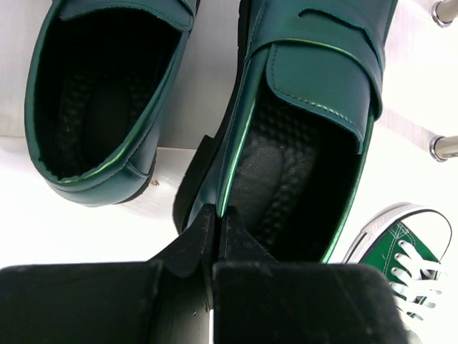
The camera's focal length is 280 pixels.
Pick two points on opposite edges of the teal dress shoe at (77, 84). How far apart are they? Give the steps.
Actual span ≈ 7.6 cm
Edges: (29, 71), (163, 108)
Apparent span = sqrt((163 - 29)^2 + (108 - 71)^2) = 139 px
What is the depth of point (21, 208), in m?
0.285
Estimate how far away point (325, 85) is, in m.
0.121
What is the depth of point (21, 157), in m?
0.286
